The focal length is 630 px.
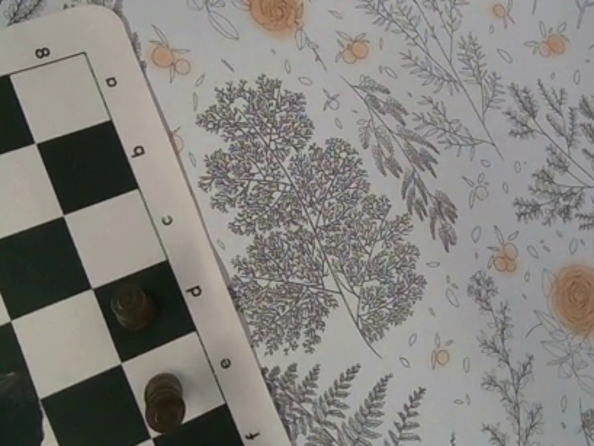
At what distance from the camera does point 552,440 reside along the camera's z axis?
339mm

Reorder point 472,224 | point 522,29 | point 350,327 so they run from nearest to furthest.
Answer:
point 350,327 → point 472,224 → point 522,29

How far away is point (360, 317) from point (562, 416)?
12.8cm

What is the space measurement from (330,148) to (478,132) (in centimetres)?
9.1

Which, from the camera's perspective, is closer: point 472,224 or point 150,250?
point 150,250

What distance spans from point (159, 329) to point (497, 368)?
0.590 ft

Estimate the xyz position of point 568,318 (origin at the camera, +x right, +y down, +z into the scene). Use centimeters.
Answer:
(15.5, 5.4, 35.1)

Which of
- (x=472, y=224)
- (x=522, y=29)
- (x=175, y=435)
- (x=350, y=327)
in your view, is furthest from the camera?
(x=522, y=29)

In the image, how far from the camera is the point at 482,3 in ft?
1.206

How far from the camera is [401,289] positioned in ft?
1.089

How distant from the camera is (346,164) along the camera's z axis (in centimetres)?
33.5

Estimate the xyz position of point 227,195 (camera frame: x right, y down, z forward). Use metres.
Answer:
(-0.035, -0.014, 0.319)

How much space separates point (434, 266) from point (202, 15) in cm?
18.4

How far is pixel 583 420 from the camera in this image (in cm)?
34.4

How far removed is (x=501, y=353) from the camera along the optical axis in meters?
0.340

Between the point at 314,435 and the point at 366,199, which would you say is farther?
the point at 366,199

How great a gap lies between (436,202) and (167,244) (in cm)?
14.6

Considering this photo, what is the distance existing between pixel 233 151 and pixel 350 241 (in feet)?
0.253

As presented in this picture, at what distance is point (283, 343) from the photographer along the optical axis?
0.315 meters

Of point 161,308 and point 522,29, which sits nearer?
point 161,308

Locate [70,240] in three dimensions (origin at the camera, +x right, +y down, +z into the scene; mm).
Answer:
(-106, 8, 299)

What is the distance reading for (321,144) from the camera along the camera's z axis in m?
0.333

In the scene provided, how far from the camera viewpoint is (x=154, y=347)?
0.981 feet
